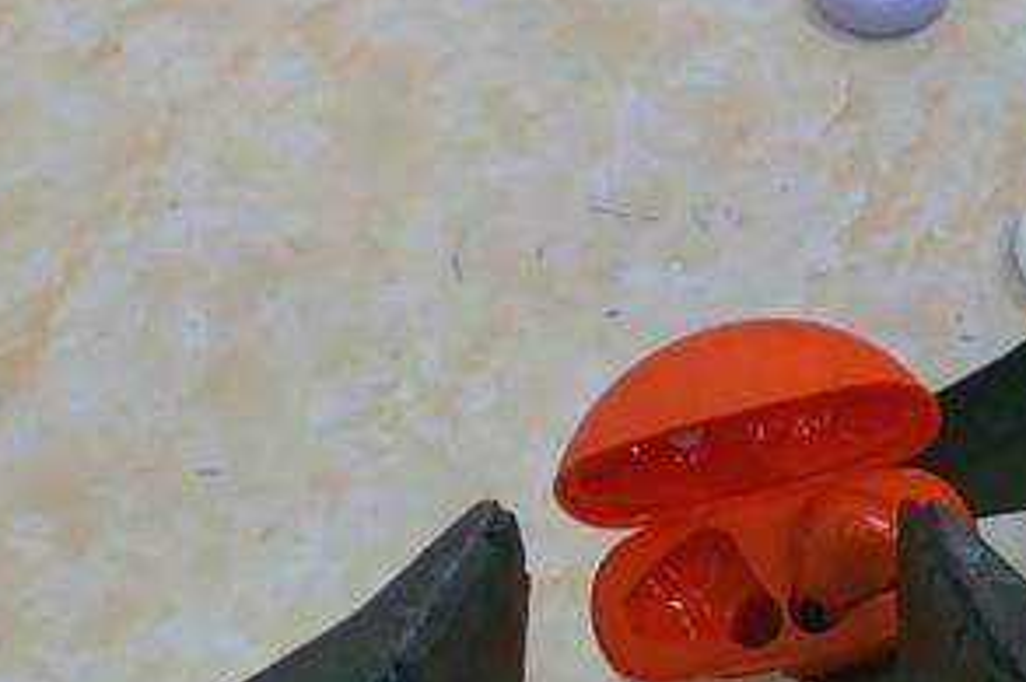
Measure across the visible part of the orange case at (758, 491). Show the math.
True size ~ 4.3 cm
Endpoints: (711, 330), (812, 676)
Size in the image = sqrt((812 - 711)**2 + (676 - 330)**2) = 360 px
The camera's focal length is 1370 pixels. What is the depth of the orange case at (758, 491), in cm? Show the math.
Depth = focal length * true size / size in the image = 1370 * 4.3 / 360 = 16.4 cm
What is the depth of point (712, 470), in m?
0.17
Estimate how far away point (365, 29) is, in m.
0.51
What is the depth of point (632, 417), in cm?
16.0
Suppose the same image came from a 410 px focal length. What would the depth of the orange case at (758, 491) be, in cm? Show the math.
Depth = focal length * true size / size in the image = 410 * 4.3 / 360 = 4.9 cm
